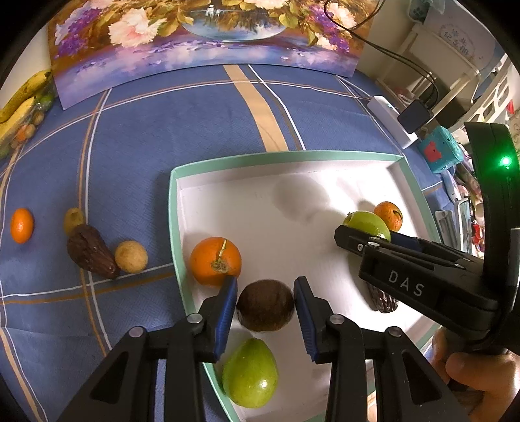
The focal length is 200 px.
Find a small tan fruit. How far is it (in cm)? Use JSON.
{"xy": [130, 254], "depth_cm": 11.8}
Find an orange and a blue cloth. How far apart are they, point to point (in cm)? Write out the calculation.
Orange: at (215, 258), depth: about 12.1 cm
Blue cloth: at (109, 161), depth: about 15.0 cm
Difference in the image plane: about 15.4 cm
Depth difference = 15.0 - 12.1 = 2.9 cm
Distance = sqrt(difference in the image plane^2 + depth difference^2) = sqrt(15.4^2 + 2.9^2) = 15.7 cm
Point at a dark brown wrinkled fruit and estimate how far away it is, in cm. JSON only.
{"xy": [266, 302], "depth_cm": 10.3}
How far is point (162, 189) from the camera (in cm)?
15.7
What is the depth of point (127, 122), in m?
0.168
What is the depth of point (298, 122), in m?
0.217
